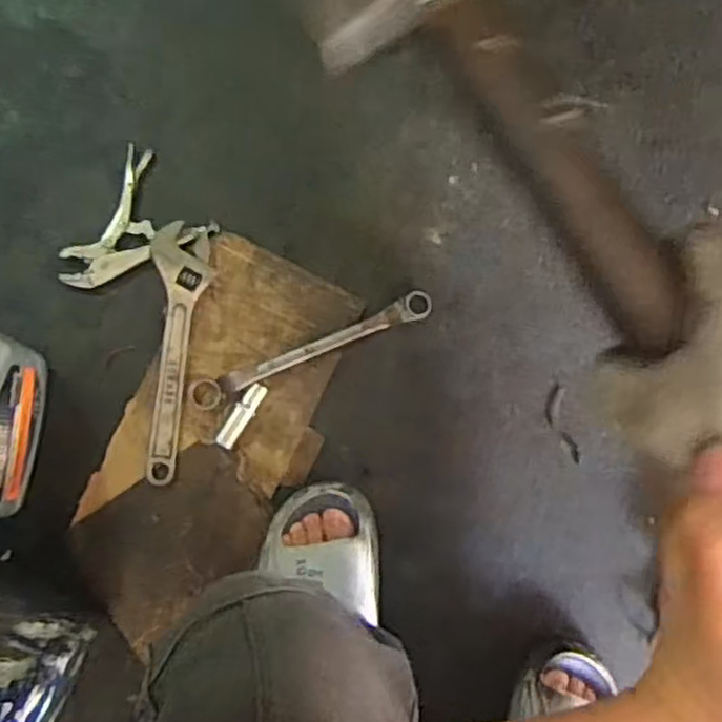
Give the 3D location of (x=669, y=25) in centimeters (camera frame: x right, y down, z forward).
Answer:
(40.3, -43.7, 103.0)

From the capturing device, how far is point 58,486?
0.90m

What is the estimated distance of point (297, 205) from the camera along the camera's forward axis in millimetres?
1087

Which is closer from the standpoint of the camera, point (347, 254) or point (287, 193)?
point (347, 254)

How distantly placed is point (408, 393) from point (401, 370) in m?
0.03

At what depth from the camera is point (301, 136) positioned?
1066mm

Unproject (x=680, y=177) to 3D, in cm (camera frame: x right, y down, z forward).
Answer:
(41.0, -23.6, 101.1)

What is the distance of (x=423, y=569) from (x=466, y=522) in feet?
0.24

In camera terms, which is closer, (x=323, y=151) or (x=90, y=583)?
(x=90, y=583)

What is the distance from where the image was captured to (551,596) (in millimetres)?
910

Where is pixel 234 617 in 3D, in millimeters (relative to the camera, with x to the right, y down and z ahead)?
(-64, 129, 402)

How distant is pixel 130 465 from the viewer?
35.09 inches

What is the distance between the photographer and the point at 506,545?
926 mm

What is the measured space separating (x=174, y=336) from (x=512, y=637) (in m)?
0.52

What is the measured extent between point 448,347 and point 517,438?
13.6 centimetres

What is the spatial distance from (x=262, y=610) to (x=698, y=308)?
0.840ft

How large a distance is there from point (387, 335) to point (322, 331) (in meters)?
0.08

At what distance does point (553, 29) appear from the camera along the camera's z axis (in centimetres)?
101.0

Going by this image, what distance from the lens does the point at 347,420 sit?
932 mm

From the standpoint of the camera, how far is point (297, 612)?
409 millimetres
